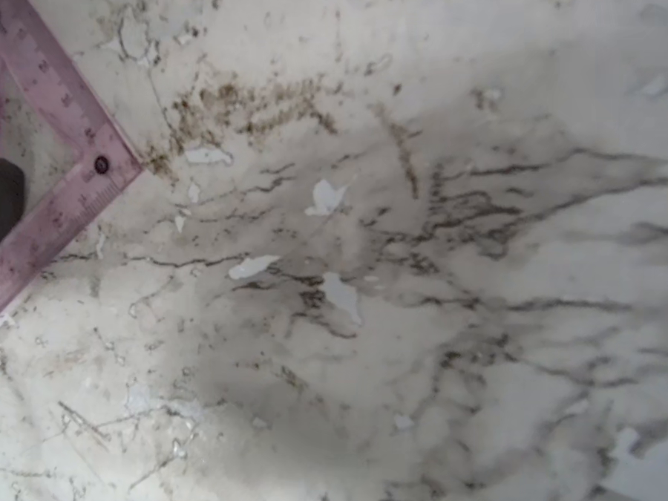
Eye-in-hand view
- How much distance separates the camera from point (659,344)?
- 0.109 meters.
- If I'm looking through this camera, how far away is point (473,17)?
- 0.104 meters.
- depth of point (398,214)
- 0.110 meters.
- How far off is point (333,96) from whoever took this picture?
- 0.108 meters.
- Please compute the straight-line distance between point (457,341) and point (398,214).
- 0.027 meters.
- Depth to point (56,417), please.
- 0.123 meters.
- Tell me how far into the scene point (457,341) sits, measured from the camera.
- 0.112 meters.
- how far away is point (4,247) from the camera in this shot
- 0.118 meters.
